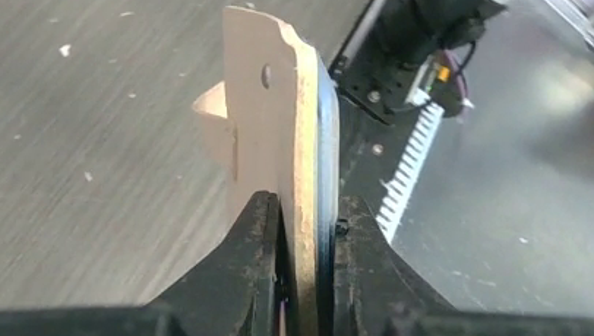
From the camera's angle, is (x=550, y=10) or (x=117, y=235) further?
(x=550, y=10)

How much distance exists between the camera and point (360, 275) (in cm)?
9.4

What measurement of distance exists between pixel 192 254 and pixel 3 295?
13.6cm

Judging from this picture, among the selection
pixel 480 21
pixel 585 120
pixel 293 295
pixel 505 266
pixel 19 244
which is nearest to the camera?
pixel 293 295

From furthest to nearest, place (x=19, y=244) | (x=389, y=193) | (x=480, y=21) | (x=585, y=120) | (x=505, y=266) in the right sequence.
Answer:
(x=585, y=120) → (x=505, y=266) → (x=389, y=193) → (x=480, y=21) → (x=19, y=244)

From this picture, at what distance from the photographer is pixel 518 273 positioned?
65.9cm

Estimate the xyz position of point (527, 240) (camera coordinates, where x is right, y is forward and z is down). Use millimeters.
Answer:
(249, 681, 77)

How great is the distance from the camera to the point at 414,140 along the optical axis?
0.649m

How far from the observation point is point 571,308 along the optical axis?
2.231ft

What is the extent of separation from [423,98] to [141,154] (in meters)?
0.316

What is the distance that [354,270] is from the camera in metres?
0.096

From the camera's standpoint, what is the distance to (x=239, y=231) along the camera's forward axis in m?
0.117

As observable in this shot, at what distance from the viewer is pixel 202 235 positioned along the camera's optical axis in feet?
1.674

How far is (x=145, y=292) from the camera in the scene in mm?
477

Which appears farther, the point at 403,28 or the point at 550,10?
the point at 550,10

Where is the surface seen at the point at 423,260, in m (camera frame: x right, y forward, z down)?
(0.121, 0.605, 0.087)

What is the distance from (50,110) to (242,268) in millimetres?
429

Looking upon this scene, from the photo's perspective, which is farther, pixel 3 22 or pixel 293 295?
pixel 3 22

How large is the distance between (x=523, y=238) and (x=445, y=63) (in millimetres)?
211

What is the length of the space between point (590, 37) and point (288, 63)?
2.841 ft

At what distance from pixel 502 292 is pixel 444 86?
0.745 feet

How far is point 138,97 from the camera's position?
52.1 cm

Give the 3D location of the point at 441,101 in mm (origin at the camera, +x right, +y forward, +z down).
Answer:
(158, 685, -73)
